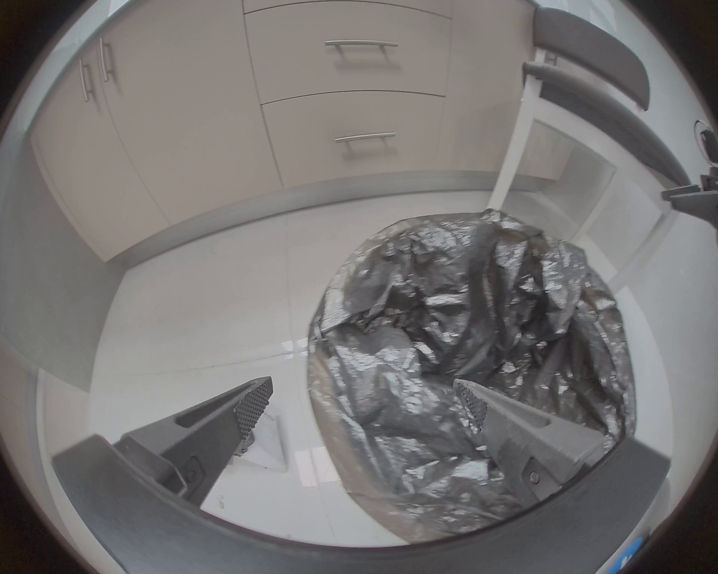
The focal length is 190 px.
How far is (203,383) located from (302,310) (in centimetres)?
25.9

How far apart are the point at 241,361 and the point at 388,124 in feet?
2.103

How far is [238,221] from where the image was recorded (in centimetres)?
56.7

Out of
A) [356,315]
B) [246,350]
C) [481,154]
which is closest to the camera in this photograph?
[356,315]

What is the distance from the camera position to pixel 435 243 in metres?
0.127

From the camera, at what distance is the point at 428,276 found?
0.128m

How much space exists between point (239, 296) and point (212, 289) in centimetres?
9.9

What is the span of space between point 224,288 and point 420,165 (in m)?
0.652

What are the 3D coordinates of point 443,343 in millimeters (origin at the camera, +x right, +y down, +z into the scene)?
(62, 41, 131)

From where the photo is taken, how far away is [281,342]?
0.349 meters

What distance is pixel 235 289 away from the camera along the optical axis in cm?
42.6

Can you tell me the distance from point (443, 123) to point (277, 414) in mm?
779

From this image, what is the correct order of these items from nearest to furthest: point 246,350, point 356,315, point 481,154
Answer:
point 356,315
point 246,350
point 481,154

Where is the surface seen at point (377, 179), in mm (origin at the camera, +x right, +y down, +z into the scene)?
(62, -350, 574)

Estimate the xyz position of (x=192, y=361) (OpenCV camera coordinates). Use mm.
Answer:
(-357, 159, 319)

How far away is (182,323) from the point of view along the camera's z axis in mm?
372

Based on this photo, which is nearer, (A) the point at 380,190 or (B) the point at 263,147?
(B) the point at 263,147

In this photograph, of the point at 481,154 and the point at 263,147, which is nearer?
the point at 263,147

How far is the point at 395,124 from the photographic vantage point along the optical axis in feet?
1.306

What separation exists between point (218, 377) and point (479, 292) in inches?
17.33

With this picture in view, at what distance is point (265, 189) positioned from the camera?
462 millimetres

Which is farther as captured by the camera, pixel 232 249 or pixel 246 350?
pixel 232 249

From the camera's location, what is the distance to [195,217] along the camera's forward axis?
0.464m
